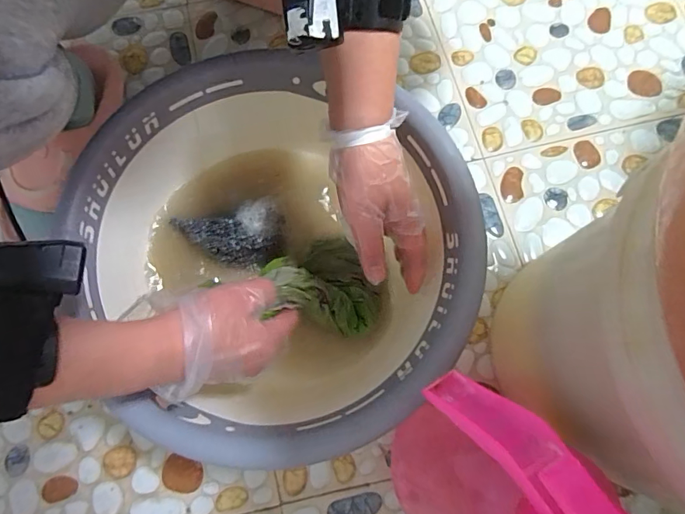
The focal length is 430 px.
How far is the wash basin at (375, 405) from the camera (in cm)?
41.1
